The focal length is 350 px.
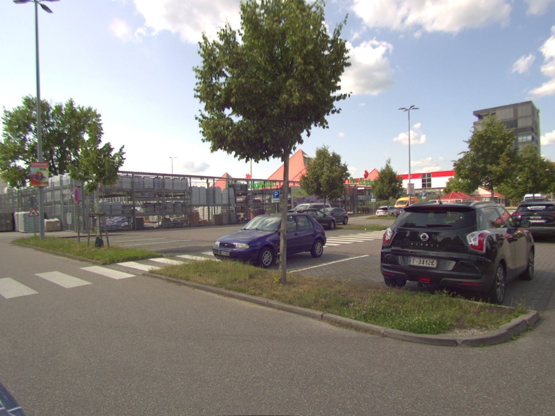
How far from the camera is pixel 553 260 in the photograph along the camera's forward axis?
390 inches

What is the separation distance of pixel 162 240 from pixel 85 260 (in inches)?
345

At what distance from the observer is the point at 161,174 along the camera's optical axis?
2983 cm

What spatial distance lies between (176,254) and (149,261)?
178 cm

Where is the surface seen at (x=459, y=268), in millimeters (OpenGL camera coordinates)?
(2606, -842, -5099)

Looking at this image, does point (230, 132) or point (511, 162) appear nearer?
point (230, 132)

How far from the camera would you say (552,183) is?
32042 mm

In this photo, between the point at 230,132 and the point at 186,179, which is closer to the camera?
the point at 230,132

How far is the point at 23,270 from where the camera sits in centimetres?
900

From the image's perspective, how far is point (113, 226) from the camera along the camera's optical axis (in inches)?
1279

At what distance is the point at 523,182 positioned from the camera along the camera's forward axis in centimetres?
3166

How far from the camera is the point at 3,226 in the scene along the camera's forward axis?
94.1 feet

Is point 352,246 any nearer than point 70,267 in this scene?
No

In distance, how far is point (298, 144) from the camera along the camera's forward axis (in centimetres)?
652

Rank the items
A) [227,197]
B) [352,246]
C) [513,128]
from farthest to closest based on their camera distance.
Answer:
[227,197], [513,128], [352,246]

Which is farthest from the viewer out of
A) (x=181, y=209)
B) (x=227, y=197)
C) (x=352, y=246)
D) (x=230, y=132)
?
(x=227, y=197)

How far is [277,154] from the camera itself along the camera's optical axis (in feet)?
21.5

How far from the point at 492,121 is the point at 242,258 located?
17505 mm

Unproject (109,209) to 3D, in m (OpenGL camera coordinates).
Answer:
(-13.09, -0.12, -26.40)

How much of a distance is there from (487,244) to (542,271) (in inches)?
162

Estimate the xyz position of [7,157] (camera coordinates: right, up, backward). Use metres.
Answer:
(-45.34, 8.24, -55.97)

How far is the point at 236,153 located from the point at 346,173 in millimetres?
19744

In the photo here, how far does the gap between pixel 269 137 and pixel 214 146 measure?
106 cm
